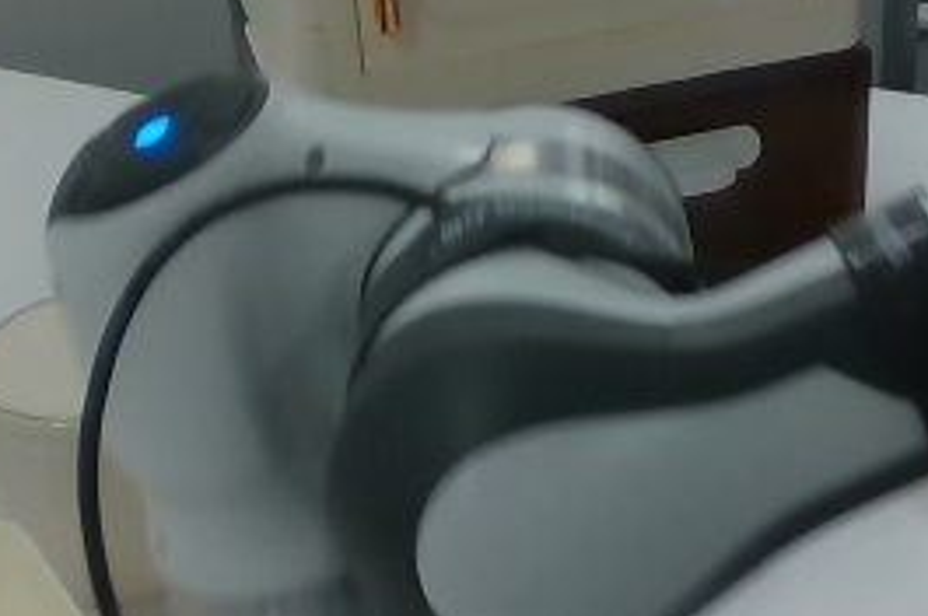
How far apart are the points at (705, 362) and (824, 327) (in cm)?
2.8
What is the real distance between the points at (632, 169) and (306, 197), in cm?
9.0
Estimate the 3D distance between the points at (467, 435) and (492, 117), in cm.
13.5
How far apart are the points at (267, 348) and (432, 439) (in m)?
0.092
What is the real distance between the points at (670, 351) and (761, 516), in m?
0.048
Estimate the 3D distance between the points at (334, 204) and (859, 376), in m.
0.156
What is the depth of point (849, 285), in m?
0.487
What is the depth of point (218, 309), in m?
0.566
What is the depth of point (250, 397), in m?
0.578
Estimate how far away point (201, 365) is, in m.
0.572
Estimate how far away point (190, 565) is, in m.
0.618
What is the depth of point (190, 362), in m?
0.572
